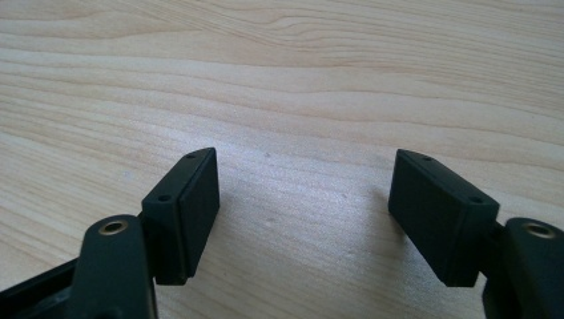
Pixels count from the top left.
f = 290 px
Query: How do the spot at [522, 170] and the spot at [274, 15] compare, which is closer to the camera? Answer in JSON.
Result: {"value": "spot at [522, 170]"}
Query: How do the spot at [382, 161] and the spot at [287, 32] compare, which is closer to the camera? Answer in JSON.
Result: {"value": "spot at [382, 161]"}
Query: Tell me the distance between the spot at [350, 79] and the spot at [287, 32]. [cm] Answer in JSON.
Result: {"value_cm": 4.4}
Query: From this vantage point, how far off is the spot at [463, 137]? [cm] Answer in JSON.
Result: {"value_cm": 12.3}
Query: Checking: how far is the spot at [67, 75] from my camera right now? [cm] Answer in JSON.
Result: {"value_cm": 13.6}
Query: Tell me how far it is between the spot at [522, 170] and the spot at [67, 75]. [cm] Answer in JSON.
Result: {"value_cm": 20.6}
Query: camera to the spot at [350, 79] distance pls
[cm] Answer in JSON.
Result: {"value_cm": 13.8}
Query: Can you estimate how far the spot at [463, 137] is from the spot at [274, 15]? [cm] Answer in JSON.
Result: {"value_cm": 11.4}
